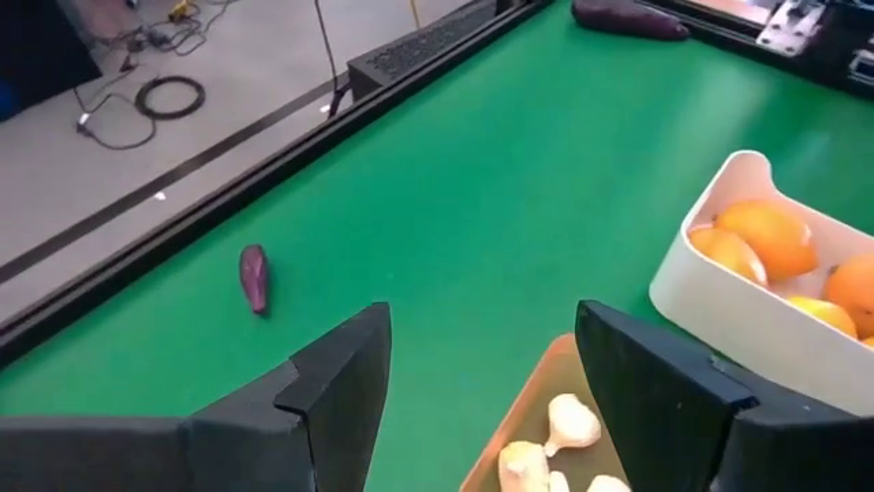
1. Direction to move the small purple vegetable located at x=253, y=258 so it's aligned with the gripper (right/left, image frame)?
right
2. From what you can see on screen, is the whitish garlic bulb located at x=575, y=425 up or down from the small purple vegetable?
down
3. For the small purple vegetable, the stationary target, which direction must the whitish garlic bulb be moved horizontally in the image?
left
